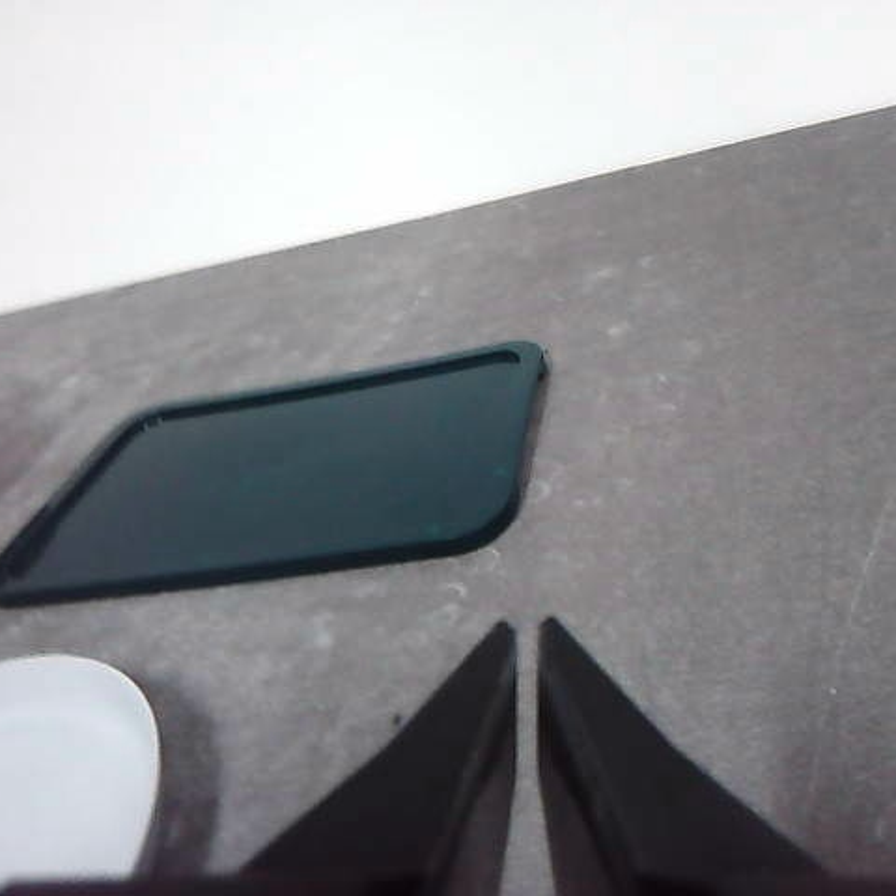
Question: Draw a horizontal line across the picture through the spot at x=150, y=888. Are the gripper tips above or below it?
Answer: above

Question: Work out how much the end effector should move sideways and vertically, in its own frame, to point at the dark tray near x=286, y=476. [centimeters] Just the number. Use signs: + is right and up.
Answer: -11.7, -9.3

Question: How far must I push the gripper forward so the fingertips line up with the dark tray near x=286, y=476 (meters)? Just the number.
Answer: 0.279

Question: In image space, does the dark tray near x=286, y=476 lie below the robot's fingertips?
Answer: no

